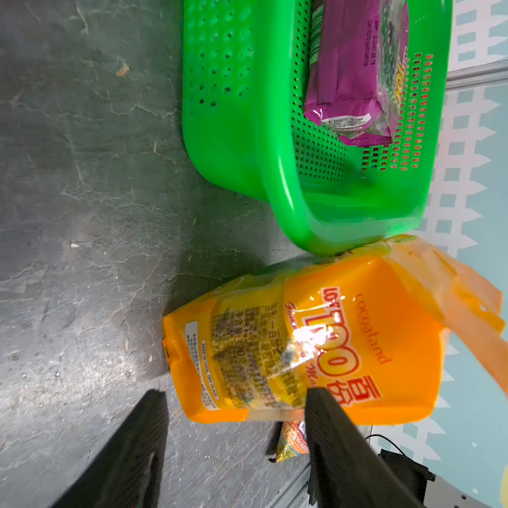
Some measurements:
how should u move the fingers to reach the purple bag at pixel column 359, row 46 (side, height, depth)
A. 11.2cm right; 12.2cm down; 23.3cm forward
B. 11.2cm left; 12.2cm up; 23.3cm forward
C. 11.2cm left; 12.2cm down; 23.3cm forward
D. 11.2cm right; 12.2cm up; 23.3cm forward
D

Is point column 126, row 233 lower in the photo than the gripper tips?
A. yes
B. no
B

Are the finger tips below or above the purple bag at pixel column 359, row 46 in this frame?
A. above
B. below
B

